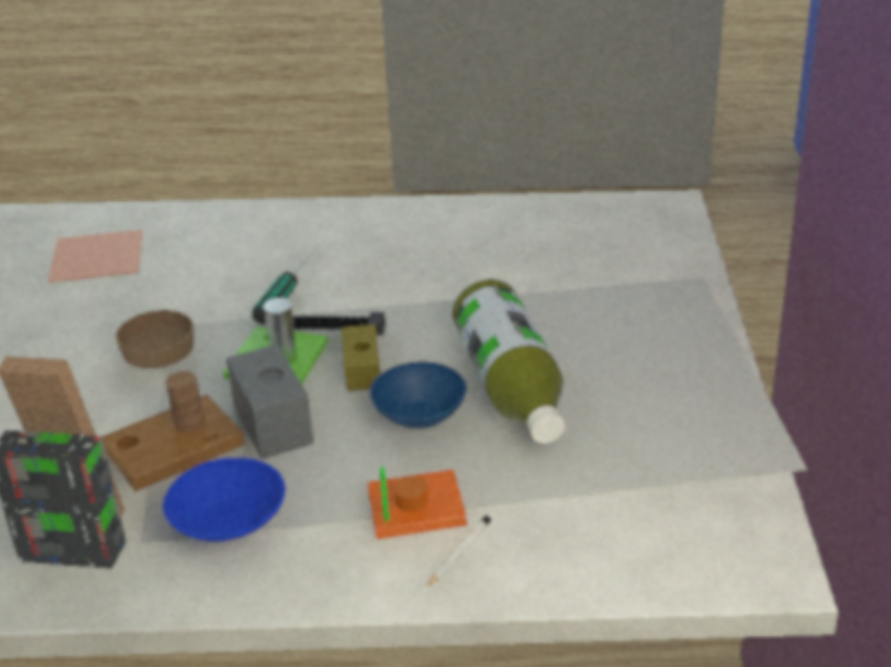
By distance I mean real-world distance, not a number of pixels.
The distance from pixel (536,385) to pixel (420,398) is 131 mm.
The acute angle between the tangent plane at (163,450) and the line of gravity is 89°.
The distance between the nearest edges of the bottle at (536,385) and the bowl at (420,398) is 14 mm.
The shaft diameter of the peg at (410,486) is 28 mm.
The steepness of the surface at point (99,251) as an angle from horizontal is 0°.
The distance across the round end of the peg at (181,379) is 27 mm.
